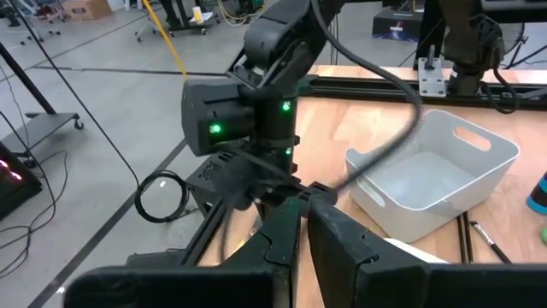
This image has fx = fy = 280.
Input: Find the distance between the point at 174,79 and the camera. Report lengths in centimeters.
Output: 307.1 cm
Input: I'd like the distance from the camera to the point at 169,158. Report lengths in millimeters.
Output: 1997 mm
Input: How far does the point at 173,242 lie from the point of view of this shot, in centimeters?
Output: 144.0 cm
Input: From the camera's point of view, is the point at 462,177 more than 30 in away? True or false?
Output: False
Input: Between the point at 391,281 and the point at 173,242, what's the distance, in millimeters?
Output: 1558 mm
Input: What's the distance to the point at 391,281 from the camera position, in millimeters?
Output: 46 mm
